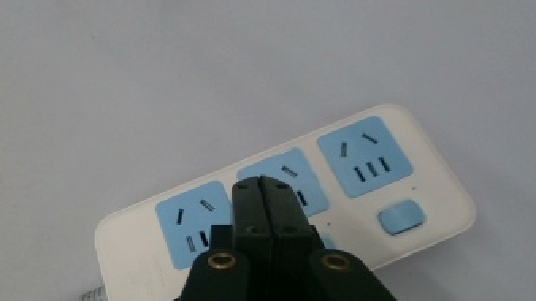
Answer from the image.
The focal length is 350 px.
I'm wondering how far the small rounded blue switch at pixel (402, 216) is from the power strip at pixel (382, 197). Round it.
About 1 cm.
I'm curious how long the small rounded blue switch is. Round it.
About 2 cm.
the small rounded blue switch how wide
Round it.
About 1 cm.
